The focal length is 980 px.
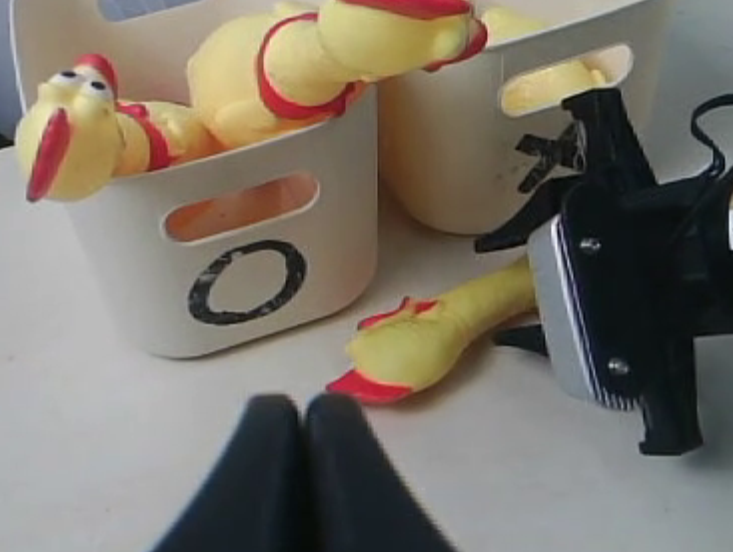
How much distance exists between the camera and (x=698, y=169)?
24.91 inches

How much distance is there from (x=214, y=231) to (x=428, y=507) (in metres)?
0.17

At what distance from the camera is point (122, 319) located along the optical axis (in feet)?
1.74

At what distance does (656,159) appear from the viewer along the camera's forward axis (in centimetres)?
64.2

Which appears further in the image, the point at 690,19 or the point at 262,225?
the point at 690,19

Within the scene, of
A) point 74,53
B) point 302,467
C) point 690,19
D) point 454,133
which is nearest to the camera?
point 302,467

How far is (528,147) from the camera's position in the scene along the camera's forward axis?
1.816ft

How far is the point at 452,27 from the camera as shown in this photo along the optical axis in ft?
1.04

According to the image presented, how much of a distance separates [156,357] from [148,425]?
4.6 cm

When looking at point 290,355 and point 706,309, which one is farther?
point 290,355

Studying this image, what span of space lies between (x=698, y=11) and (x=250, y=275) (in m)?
0.45

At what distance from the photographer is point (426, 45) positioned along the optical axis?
321 millimetres

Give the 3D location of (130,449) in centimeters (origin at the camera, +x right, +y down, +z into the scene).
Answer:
(-12.2, 8.9, 51.1)

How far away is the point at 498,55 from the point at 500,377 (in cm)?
16.7

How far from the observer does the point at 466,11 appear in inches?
12.17

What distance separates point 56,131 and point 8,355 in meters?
0.26

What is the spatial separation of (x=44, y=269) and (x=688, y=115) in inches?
17.07

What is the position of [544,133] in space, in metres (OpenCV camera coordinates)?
(0.098, -0.080, 0.551)

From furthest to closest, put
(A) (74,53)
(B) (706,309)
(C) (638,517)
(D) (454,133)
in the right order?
(A) (74,53) > (D) (454,133) > (C) (638,517) > (B) (706,309)

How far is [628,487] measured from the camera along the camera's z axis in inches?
18.86

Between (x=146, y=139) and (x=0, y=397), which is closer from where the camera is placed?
(x=146, y=139)

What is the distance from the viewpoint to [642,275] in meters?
0.39

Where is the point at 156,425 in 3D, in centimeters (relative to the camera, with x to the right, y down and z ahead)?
(-11.1, 7.8, 52.0)
